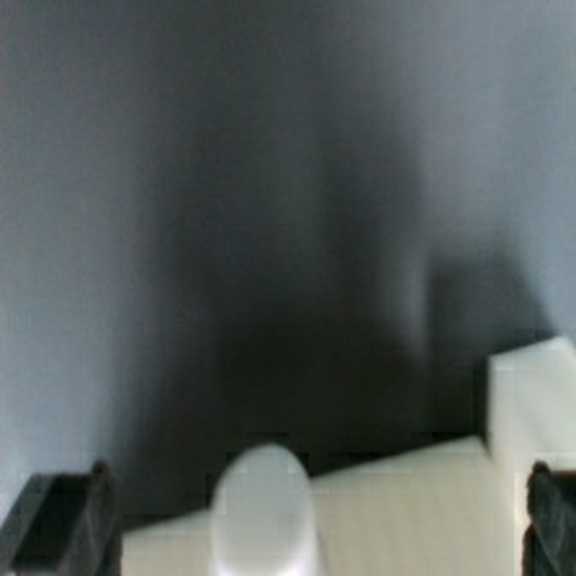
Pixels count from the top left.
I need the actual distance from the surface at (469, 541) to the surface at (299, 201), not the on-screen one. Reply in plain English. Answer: Just about 0.065m.
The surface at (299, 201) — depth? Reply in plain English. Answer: Roughly 0.103m.
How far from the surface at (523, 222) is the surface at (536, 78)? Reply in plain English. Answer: Best guess: 0.021m.
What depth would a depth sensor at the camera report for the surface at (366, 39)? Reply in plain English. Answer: I'd say 0.095m.
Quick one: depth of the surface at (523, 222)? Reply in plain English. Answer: Maybe 0.109m.
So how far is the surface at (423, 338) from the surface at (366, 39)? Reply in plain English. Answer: That's roughly 0.050m.
